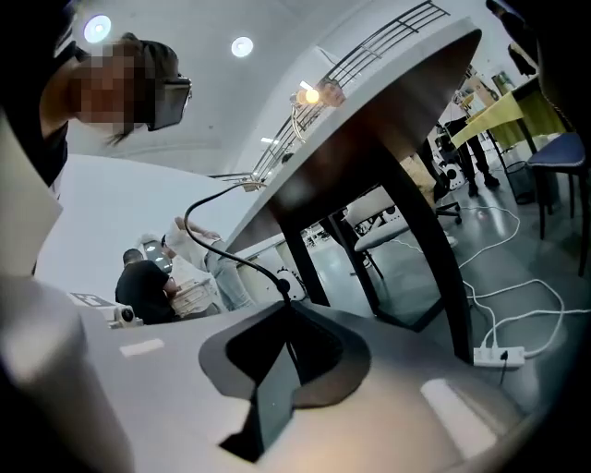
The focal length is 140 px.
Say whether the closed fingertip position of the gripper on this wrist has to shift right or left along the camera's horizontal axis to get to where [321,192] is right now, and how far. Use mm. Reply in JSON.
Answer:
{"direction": "right", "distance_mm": 69}

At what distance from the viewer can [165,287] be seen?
75.0 cm

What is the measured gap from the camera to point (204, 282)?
118.4cm

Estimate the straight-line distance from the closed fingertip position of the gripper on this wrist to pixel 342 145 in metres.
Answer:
0.17

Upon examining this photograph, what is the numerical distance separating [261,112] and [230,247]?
18.120ft

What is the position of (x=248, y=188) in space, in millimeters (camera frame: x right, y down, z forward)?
(-1658, -1715, 5117)

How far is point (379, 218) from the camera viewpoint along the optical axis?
2.08 m

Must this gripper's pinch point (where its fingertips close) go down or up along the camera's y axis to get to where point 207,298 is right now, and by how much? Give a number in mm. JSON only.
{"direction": "down", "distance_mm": 564}

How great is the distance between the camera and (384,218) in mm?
2230

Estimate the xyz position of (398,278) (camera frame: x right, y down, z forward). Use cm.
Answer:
(83.6, 35.4, 91.3)

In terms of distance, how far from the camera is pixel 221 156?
19.009 feet

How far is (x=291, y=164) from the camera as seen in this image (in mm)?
152

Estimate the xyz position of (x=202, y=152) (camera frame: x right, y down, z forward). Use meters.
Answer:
(-3.954, -3.574, 5.072)

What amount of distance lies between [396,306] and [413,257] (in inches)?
24.09

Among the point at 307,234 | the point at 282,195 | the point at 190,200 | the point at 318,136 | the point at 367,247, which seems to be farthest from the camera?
the point at 307,234

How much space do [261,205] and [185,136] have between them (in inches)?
257.22

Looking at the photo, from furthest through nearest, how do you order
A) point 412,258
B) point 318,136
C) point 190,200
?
1. point 190,200
2. point 412,258
3. point 318,136

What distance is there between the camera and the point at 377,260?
4.667ft

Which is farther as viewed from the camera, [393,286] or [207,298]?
[207,298]

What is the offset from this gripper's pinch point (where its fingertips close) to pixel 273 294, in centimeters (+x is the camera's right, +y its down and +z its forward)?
(-18.7, 59.7, 130.9)

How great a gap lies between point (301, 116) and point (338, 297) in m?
4.31

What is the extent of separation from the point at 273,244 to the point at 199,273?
0.96m

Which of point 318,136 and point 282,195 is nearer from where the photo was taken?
point 318,136

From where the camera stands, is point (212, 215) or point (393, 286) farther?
point (212, 215)

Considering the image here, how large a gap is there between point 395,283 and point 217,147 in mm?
7442

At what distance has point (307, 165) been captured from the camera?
15.4cm

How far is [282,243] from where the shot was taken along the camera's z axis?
1935mm
